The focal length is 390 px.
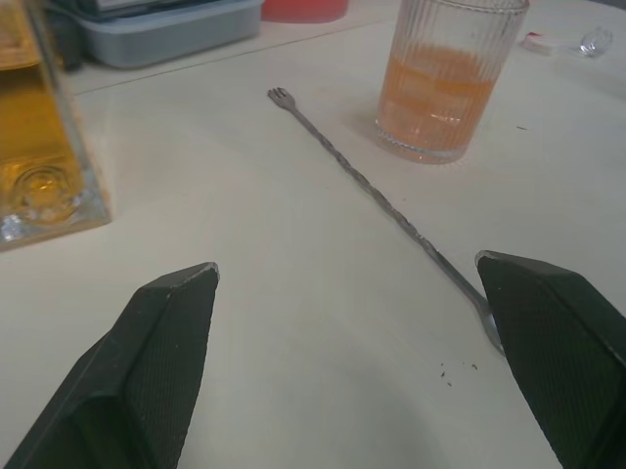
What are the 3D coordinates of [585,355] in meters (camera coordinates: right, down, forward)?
(0.045, 0.020, 0.063)

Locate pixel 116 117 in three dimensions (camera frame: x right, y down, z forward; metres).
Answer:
(-0.132, -0.080, 0.260)

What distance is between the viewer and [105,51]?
11.19 inches

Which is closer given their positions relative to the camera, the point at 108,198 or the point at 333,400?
the point at 333,400

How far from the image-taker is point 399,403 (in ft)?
0.442

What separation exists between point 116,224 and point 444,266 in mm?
160

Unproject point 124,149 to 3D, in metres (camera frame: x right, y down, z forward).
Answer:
(-0.114, -0.052, 0.233)

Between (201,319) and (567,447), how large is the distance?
0.251 feet

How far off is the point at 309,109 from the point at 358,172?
0.080 meters

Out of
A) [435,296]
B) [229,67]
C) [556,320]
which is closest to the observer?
[556,320]

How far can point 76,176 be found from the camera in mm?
164

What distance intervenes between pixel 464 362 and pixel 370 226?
81mm

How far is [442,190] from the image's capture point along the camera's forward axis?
22.9 centimetres

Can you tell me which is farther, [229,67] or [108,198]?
[229,67]

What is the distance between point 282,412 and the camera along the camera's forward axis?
0.130 meters

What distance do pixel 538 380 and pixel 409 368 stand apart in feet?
0.241

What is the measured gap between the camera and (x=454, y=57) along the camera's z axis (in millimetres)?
207

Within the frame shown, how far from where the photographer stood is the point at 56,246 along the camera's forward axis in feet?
0.572

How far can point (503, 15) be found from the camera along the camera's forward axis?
7.63 inches

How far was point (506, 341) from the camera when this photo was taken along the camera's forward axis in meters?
0.088

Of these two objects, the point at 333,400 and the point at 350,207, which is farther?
the point at 350,207

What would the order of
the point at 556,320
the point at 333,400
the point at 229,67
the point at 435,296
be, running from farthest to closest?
the point at 229,67 > the point at 435,296 > the point at 333,400 > the point at 556,320

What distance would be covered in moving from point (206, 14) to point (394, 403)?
328mm
